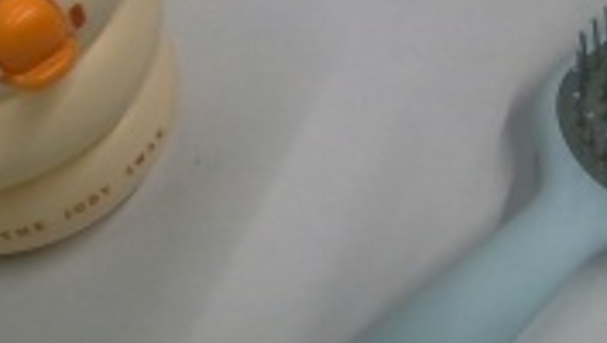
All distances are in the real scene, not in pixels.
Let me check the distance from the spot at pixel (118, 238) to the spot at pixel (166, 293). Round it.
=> 2 cm
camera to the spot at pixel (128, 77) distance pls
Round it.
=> 19 cm
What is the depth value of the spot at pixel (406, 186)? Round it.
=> 23 cm
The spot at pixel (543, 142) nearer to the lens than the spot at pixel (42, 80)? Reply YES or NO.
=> NO
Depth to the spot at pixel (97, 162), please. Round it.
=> 20 cm
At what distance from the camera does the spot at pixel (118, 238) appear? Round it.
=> 22 cm
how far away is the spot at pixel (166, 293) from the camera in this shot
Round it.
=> 21 cm
